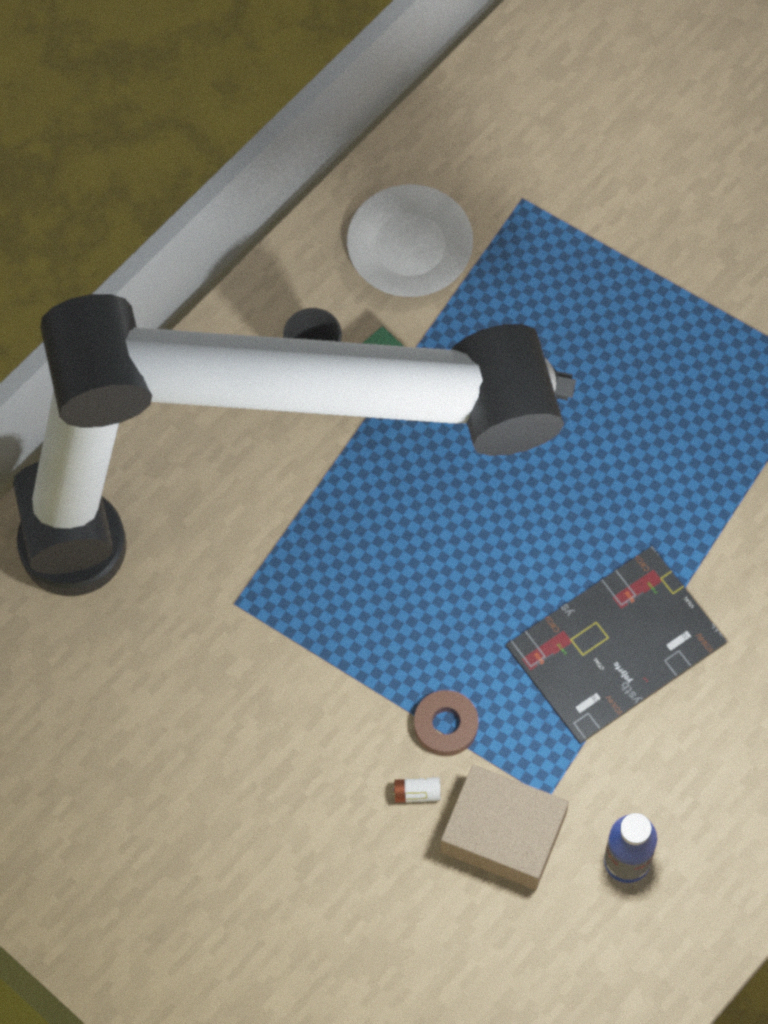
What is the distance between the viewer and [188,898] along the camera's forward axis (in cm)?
295.2

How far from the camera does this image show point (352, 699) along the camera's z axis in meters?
3.033

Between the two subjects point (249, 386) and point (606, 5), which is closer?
point (249, 386)

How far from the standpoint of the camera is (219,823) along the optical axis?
9.785ft

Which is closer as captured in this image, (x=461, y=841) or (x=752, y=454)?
(x=461, y=841)

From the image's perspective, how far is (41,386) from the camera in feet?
10.055

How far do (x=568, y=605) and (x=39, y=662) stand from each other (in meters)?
0.599

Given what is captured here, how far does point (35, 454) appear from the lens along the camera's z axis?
318.0 cm

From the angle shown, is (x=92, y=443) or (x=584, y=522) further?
(x=584, y=522)

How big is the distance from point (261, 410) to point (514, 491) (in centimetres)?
31.1

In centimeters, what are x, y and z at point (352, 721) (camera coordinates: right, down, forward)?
(-3.5, 23.4, 302.3)

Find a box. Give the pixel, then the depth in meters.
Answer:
[504,826], 2.920 meters

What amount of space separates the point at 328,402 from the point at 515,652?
49.4 cm

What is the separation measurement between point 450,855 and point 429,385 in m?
0.578

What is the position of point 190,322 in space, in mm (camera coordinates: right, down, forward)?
(-229, -224, 3208)

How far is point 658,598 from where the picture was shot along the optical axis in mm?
3058

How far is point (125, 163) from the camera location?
4.225 m

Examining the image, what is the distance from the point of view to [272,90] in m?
4.269
